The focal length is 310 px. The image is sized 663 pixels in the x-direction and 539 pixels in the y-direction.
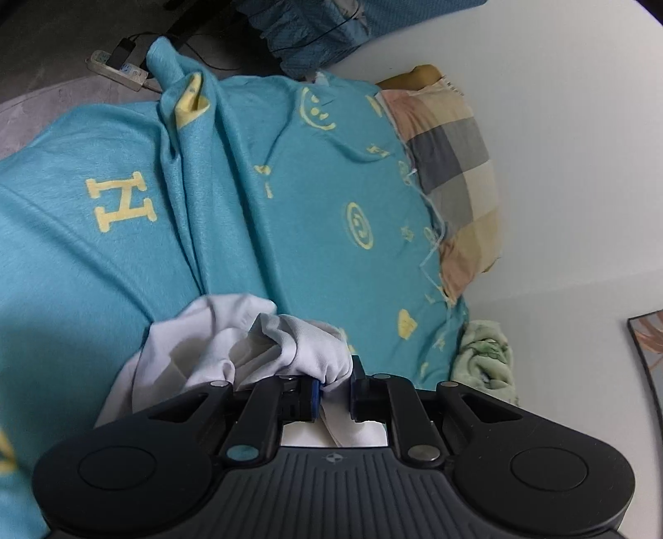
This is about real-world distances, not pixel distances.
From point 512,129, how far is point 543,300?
2.650 feet

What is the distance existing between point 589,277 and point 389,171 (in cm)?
122.8

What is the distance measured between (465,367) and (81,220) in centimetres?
90.9

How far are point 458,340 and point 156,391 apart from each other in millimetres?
953

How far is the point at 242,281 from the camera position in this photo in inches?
9.35

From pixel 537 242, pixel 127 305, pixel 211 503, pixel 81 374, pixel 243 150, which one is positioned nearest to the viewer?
pixel 211 503

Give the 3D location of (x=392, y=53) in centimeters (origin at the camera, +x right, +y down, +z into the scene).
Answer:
(22.2, -90.3, 91.7)

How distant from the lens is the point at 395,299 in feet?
1.746

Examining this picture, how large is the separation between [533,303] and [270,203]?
1421mm

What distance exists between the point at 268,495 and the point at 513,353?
134.0cm

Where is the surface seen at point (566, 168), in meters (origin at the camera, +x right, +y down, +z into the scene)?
(0.933, -0.486, 0.916)

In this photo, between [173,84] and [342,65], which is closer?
[173,84]

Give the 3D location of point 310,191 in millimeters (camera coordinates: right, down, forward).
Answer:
(-29, -118, 357)

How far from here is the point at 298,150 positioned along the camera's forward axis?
34.9 cm

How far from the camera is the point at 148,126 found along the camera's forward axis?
0.603 ft

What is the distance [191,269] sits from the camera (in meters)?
0.205

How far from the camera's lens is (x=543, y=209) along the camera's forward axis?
3.455ft

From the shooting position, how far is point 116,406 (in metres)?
0.132

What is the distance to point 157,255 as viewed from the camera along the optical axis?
183 mm

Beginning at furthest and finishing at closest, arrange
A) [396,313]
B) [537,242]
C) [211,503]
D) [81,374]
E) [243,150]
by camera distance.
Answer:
[537,242] → [396,313] → [243,150] → [81,374] → [211,503]

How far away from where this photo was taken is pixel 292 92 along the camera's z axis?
352mm

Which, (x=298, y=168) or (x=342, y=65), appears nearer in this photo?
(x=298, y=168)

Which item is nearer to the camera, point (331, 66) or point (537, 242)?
point (331, 66)
